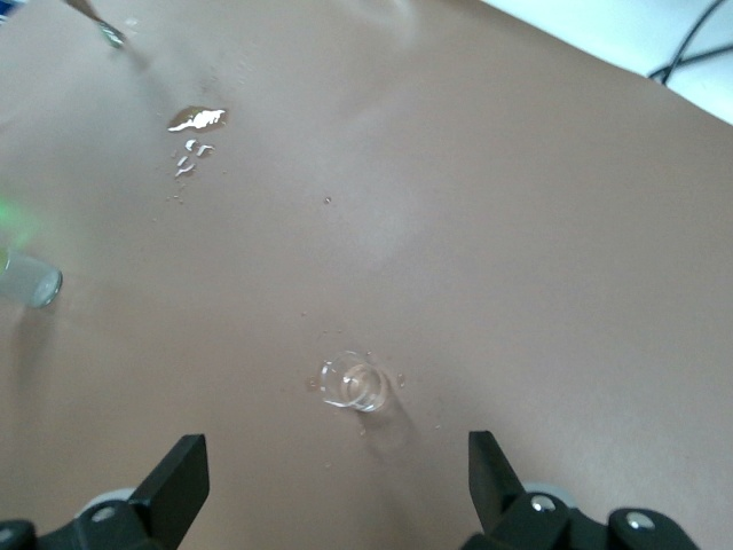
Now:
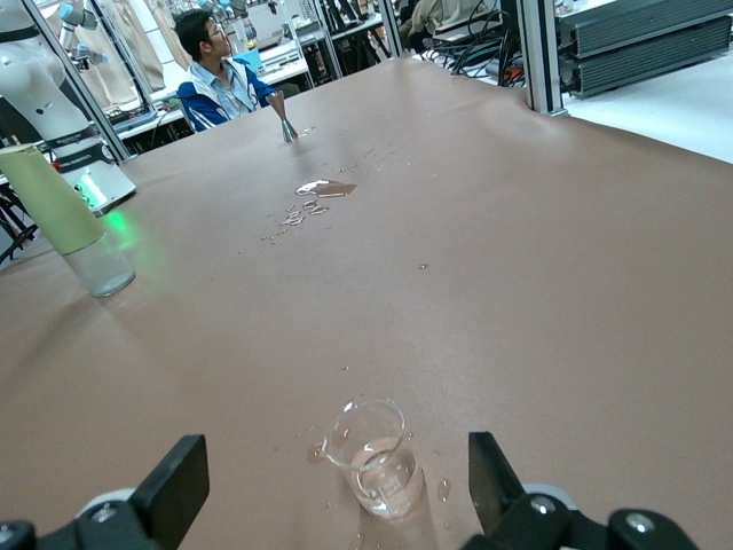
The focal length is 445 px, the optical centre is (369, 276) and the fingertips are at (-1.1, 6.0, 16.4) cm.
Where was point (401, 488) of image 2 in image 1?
[377, 394]
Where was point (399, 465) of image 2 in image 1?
[369, 376]
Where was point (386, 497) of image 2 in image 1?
[371, 401]
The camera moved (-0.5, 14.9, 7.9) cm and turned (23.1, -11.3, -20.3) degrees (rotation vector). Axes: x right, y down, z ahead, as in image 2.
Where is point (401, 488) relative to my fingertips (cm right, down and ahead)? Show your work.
Match in image 1: (377, 394)
Lens distortion: small
Without the rotation = (377, 394) rotated by (-23.1, 11.3, 20.3) degrees = (388, 635)
Parallax in y = 635 - 488 = 147 px
Pixels from centre = 635 - 276 = 359 px
Depth = (focal length · move down - pixels from centre · move ahead) / parallax = (445 · 14.9 - 359 · 7.9) / 147 = (6630.5 - 2836.1) / 147 = 3794.4 / 147 = 25.8 cm
Right of the camera = (x - centre x) · depth / focal length = (401 - 369) · 25.8 / 445 = 1.9 cm
Down from the camera = (y - centre y) · depth / focal length = (488 - 276) · 25.8 / 445 = 12.3 cm
From the fingertips = (right, down, depth) - fingertips = (1.9, 12.3, 25.8) - (-1.1, 6.0, 16.4) = (3.0, 6.3, 9.4) cm
Would closing now pinch that exact spot? no
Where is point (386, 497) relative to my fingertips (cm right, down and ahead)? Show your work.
Match in image 1: (371, 401)
Lens distortion: small
Without the rotation = (371, 401) rotated by (-23.1, 11.3, 20.3) degrees = (378, 641)
Parallax in y = 641 - 497 = 144 px
Pixels from centre = 641 - 276 = 365 px
Depth = (focal length · move down - pixels from centre · move ahead) / parallax = (445 · 14.9 - 365 · 7.9) / 144 = (6630.5 - 2883.5) / 144 = 3747 / 144 = 26.0 cm
Right of the camera = (x - centre x) · depth / focal length = (386 - 369) · 26.0 / 445 = 1.0 cm
Down from the camera = (y - centre y) · depth / focal length = (497 - 276) · 26.0 / 445 = 12.9 cm
From the fingertips = (right, down, depth) - fingertips = (1.0, 12.9, 26.0) - (-1.1, 6.0, 16.4) = (2.1, 6.9, 9.6) cm
Would closing now pinch that exact spot? no
